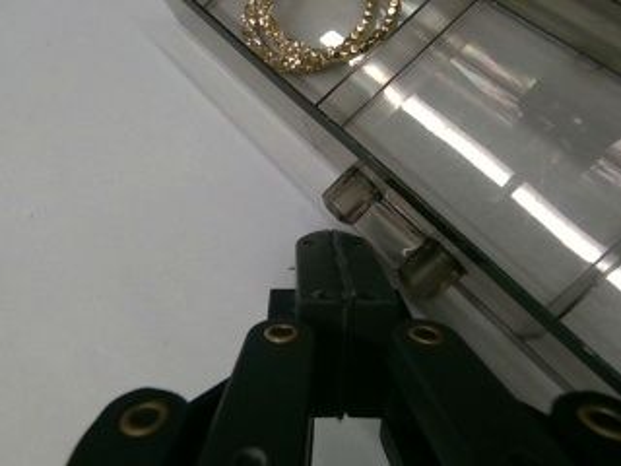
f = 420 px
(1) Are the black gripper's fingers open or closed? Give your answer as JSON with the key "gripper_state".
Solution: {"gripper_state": "closed"}
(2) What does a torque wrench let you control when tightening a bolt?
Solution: How much turning force is applied
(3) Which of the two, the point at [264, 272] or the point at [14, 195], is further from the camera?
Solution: The point at [14, 195]
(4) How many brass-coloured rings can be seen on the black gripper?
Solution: Four
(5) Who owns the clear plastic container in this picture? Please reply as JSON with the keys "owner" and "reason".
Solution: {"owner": null, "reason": "The photo doesn't show who the container belongs to."}
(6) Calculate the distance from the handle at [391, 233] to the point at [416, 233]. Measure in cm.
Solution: 0.6 centimetres
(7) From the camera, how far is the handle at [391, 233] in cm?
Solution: 8.9 centimetres
